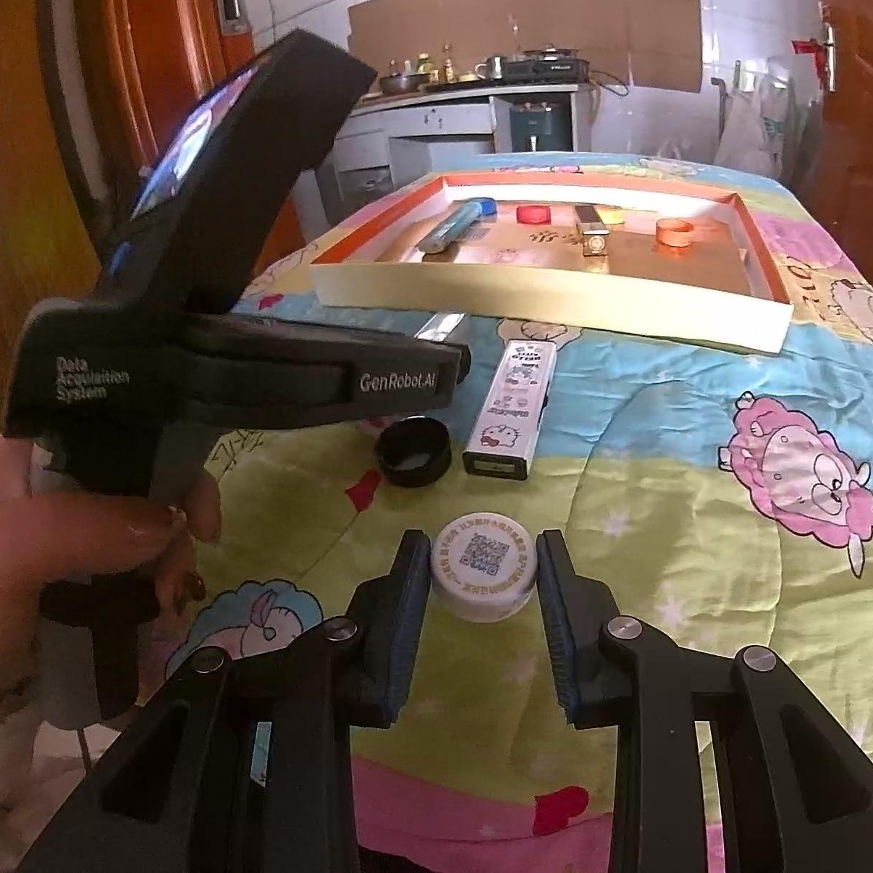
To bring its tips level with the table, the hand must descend 18 mm.
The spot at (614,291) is 25 mm above the table.
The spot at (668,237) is 15 mm above the table.
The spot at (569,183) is 25 mm above the table.
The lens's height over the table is 134 mm.
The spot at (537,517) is 0 mm above the table.
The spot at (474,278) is 26 mm above the table.
